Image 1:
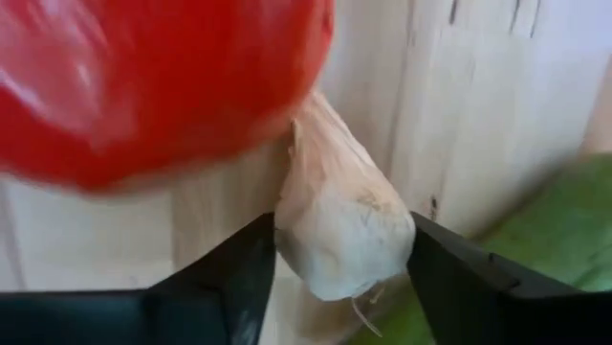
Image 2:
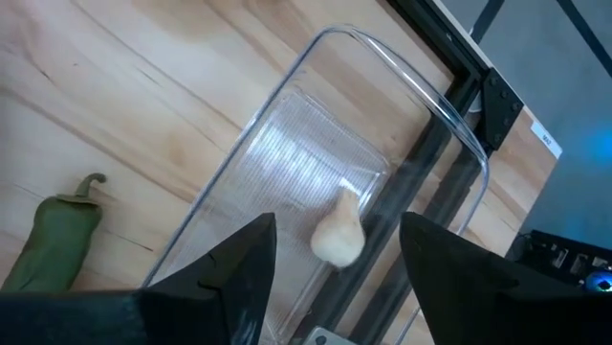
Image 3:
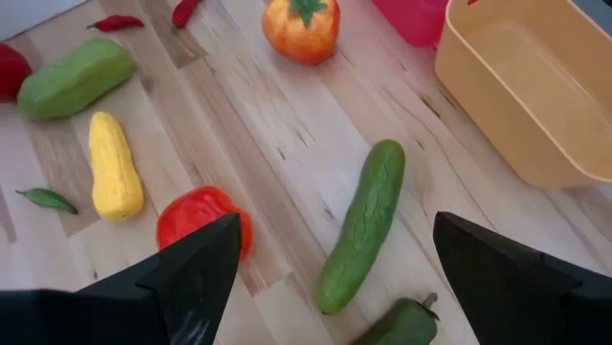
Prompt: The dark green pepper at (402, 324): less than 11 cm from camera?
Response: nope

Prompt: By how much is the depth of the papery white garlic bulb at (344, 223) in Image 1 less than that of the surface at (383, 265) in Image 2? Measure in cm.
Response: 22.6 cm

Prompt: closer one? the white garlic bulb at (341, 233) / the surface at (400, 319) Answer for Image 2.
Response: the white garlic bulb at (341, 233)

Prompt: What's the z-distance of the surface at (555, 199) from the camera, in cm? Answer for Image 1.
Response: 12.4 cm

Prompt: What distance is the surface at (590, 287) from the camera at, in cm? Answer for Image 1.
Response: 10.8 cm

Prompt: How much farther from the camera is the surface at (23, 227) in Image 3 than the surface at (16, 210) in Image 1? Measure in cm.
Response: 22.0 cm

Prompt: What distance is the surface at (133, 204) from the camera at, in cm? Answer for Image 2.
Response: 22.7 cm

